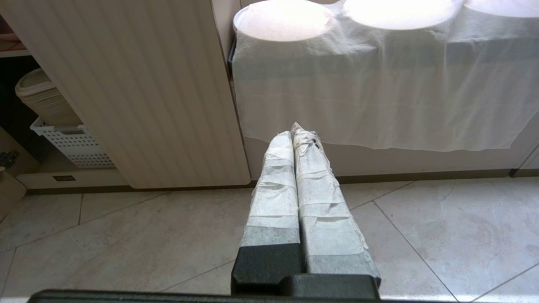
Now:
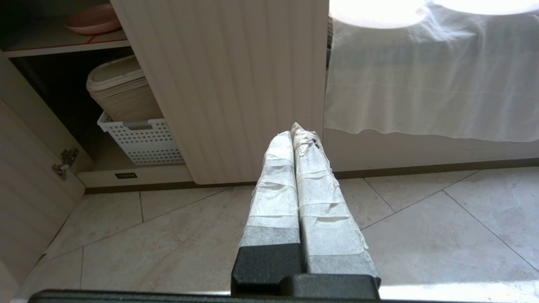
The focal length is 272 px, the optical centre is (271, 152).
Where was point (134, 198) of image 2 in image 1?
[76, 200]
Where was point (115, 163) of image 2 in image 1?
[59, 165]
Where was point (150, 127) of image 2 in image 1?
[82, 132]
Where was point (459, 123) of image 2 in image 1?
[377, 135]
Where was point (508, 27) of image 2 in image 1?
[407, 42]
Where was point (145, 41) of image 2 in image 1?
[45, 51]
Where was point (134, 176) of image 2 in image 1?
[72, 178]
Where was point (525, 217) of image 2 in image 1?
[446, 230]
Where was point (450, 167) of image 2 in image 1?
[383, 177]
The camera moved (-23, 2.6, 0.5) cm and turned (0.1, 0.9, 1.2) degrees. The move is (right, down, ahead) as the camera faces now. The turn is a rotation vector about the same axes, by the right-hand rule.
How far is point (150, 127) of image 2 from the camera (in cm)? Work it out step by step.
Same point in image 1: (82, 132)
Lens distortion: small
With the camera's turn undone = (82, 132) rotated by (-0.1, -0.9, -1.2) degrees = (75, 136)
Shift in x = 75 - 150 = -75 px
Pixels from centre = 75 - 271 = -196 px
Depth = (focal length · move right - pixels from centre · move ahead) / shift = (272 · (-23) - (-196) · 0.5) / (-75) = (-6256 - (-98)) / (-75) = -6158 / (-75) = 82.1 cm
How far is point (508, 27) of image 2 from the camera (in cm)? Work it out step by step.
Same point in image 1: (407, 42)
Lens distortion: small
With the camera's turn undone = (407, 42) rotated by (-0.1, -0.9, -1.2) degrees = (399, 41)
Shift in x = 399 - 508 = -109 px
Pixels from centre = 399 - 271 = 128 px
Depth = (focal length · move right - pixels from centre · move ahead) / shift = (272 · (-23) - 128 · 0.5) / (-109) = (-6256 - 64) / (-109) = -6320 / (-109) = 58.0 cm
